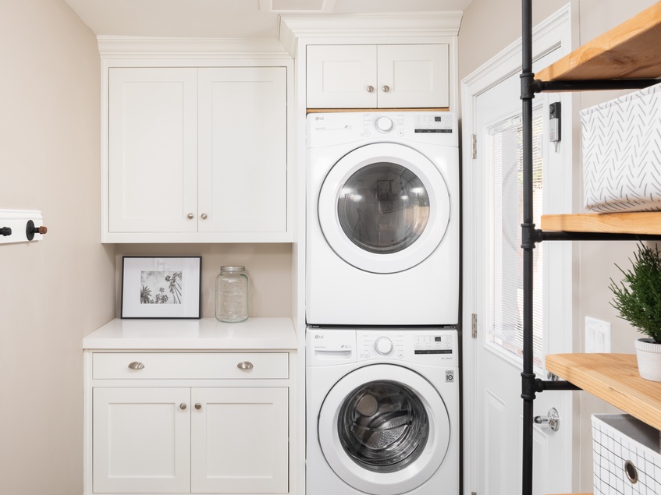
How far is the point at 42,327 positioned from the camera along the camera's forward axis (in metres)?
2.38

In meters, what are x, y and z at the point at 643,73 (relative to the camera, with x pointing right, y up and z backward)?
(0.64, 0.35, -1.15)

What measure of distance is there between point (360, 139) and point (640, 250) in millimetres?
1497

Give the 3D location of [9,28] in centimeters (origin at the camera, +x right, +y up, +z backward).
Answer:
(-108, 74, -213)

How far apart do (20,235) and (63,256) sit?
0.46m

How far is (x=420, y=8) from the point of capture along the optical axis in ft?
8.31

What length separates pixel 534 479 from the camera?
189cm

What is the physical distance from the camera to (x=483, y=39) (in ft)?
7.53

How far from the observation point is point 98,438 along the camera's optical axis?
9.28ft

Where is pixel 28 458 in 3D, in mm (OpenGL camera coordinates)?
(-1097, -777, -2236)

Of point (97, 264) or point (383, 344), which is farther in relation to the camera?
point (97, 264)

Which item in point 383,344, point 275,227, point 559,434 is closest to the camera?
point 559,434

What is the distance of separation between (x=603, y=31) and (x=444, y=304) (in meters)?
1.32

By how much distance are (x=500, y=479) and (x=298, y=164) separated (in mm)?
1565

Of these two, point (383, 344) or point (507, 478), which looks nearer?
point (507, 478)

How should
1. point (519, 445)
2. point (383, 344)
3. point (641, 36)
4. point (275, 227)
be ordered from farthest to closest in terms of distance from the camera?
point (275, 227)
point (383, 344)
point (519, 445)
point (641, 36)

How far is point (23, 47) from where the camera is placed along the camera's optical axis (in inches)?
87.8

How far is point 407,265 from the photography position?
2469mm

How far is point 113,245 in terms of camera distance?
337cm

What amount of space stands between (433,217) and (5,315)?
161 cm

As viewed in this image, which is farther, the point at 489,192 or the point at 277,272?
the point at 277,272

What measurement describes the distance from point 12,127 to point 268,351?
1367 mm

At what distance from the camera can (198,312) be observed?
11.0 feet
